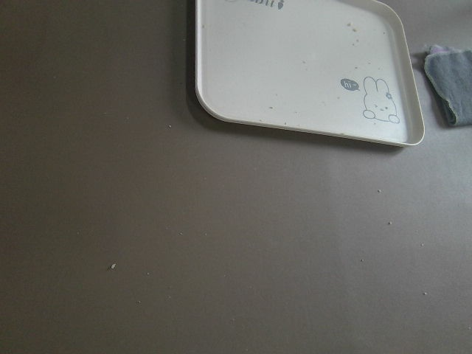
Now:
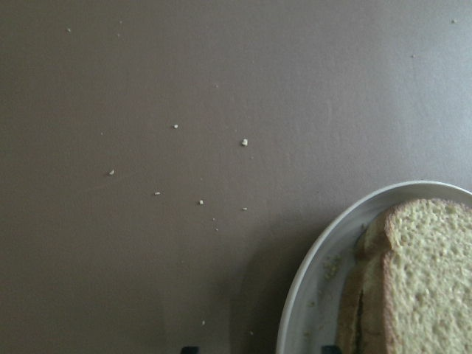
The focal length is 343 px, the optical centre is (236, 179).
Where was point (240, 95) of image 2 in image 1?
[248, 323]
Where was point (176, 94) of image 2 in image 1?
[208, 333]
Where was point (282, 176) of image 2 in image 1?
out of view
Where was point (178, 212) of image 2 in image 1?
out of view
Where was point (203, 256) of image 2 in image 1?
out of view
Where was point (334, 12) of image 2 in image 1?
[307, 242]
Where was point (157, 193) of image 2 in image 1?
out of view
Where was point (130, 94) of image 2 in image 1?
[179, 341]
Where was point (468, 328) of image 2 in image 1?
out of view
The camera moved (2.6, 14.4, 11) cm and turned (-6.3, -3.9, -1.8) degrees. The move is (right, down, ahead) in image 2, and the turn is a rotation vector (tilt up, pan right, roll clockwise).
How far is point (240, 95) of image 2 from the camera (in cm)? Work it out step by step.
Same point in image 1: (248, 323)
Lens distortion: small
Without the rotation = (248, 323) rotated by (6.3, 3.9, 1.8) degrees = (267, 282)
Disparity in y = 282 - 95 = 187 px
Pixels from centre = 282 - 179 = 103 px
Depth = (focal length * move down - pixels from centre * move ahead) / disparity = (343 * 14.4 - 103 * 11) / 187 = (4939.2 - 1133) / 187 = 3806.2 / 187 = 20.4 cm
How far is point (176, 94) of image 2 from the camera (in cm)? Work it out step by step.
Same point in image 1: (208, 333)
Lens distortion: small
Without the rotation = (208, 333) rotated by (6.3, 3.9, 1.8) degrees = (228, 289)
Disparity in y = 289 - 94 = 195 px
Pixels from centre = 289 - 179 = 110 px
Depth = (focal length * move down - pixels from centre * move ahead) / disparity = (343 * 14.4 - 110 * 11) / 195 = (4939.2 - 1210) / 195 = 3729.2 / 195 = 19.1 cm
